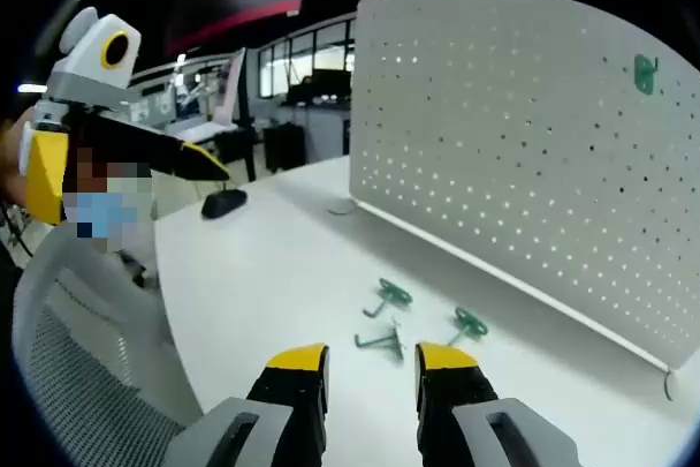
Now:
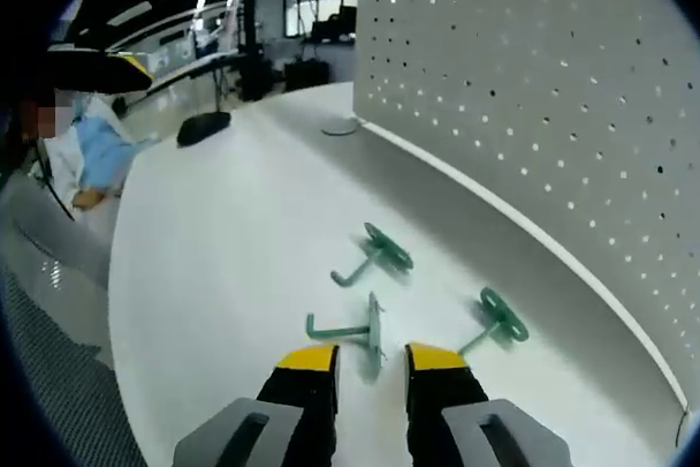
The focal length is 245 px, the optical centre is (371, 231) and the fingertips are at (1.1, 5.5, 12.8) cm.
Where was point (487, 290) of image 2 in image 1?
[459, 308]
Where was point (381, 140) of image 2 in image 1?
[379, 219]
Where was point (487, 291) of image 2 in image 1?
[459, 309]
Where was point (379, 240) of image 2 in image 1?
[389, 288]
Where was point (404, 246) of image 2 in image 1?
[407, 290]
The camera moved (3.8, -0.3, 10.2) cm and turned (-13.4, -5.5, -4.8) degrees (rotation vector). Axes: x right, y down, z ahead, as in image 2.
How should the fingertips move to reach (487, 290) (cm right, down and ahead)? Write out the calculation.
Match in image 1: (459, 308)
Lens distortion: too large to triangulate
Depth by eye ≈ 13.6 cm
Right of the camera ≈ 7.2 cm
Down from the camera ≈ 3.6 cm
Offset = (right, down, depth) - fingertips = (7.2, 3.6, 13.6) - (1.1, 5.5, 12.8) = (6.1, -1.9, 0.8) cm
Is that point where the fingertips would close? no
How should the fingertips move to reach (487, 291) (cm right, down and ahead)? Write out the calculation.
Match in image 1: (459, 309)
Lens distortion: too large to triangulate
Depth by eye ≈ 13.7 cm
Right of the camera ≈ 7.2 cm
Down from the camera ≈ 3.7 cm
Offset = (right, down, depth) - fingertips = (7.2, 3.7, 13.7) - (1.1, 5.5, 12.8) = (6.1, -1.8, 0.9) cm
Is that point where the fingertips would close? no
